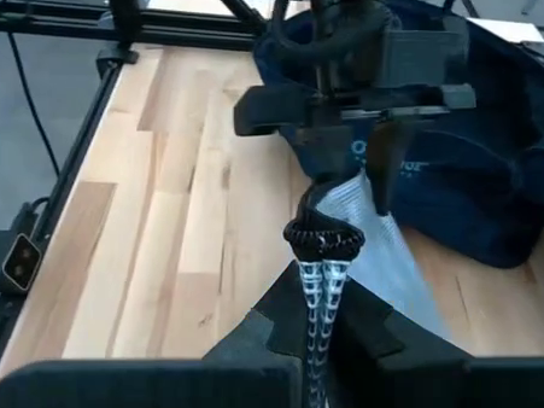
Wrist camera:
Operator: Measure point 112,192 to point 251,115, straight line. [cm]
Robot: roughly 27 centimeters
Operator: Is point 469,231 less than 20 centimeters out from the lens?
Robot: no
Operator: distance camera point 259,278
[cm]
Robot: roughly 41 centimeters
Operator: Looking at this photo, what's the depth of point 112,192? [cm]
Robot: roughly 46 centimeters
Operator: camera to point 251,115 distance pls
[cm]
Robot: roughly 26 centimeters
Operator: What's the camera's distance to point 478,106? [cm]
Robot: roughly 60 centimeters
